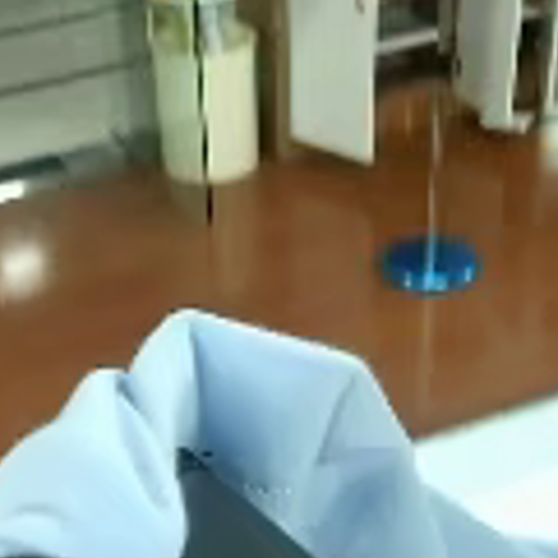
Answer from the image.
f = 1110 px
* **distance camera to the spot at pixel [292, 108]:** 1.55 m
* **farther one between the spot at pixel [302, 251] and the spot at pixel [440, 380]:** the spot at pixel [302, 251]
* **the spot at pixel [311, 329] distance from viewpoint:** 1.25 m
